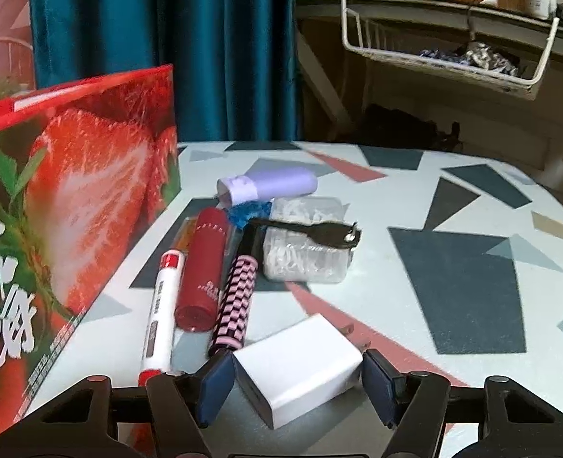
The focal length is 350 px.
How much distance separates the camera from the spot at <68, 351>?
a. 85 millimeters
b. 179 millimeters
b.
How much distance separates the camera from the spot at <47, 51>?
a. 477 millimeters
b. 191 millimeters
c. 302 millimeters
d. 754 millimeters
a.
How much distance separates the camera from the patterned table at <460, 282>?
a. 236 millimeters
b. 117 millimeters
a.
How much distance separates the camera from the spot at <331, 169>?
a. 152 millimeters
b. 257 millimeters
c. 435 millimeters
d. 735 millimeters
c.
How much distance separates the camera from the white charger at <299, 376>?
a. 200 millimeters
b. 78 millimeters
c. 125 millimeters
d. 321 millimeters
c.
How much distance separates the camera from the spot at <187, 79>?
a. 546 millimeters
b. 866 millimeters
a.
